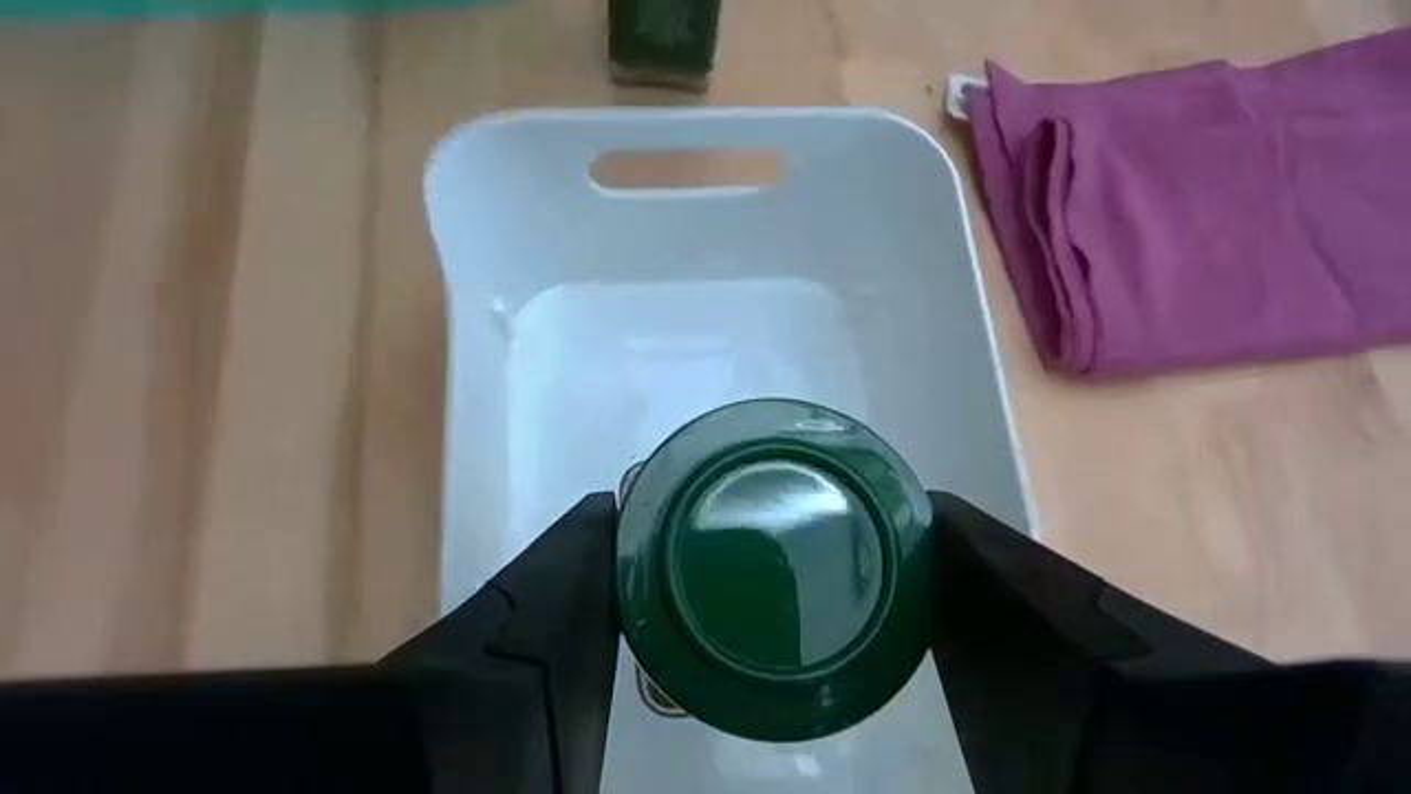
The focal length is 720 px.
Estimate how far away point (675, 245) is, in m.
0.24
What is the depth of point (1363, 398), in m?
0.27
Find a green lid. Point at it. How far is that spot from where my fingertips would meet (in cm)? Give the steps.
Where the fingertips would meet: at (776, 523), depth: about 10.9 cm
Green lid: at (777, 508), depth: about 9.3 cm
Forward = object depth - fingertip depth = 9.3 - 10.9 = -1.6 cm
Right of the fingertips: about -0.1 cm
Down from the fingertips: about -0.5 cm
Straight-line distance = sqrt(forward^2 + right^2 + down^2) = sqrt((-1.6)^2 + (-0.1)^2 + (-0.5)^2) = 1.7 cm
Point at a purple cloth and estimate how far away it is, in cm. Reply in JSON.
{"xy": [1198, 186], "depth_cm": 27.8}
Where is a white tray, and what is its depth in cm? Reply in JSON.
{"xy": [653, 305], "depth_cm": 25.7}
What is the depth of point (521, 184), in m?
0.20
